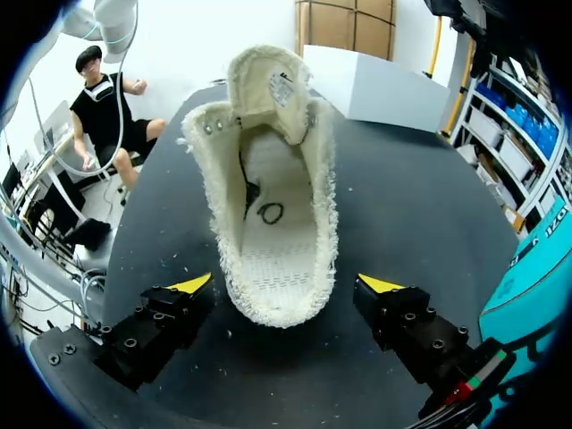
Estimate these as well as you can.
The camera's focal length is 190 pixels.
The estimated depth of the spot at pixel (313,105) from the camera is 4.3 inches.
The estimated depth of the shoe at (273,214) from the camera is 6.4 inches.
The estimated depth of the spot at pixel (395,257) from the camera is 5.9 inches.
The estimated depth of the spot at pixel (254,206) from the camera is 6.7 inches.
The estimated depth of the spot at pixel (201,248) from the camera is 6.0 inches.
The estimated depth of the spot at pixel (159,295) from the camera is 2.6 inches.
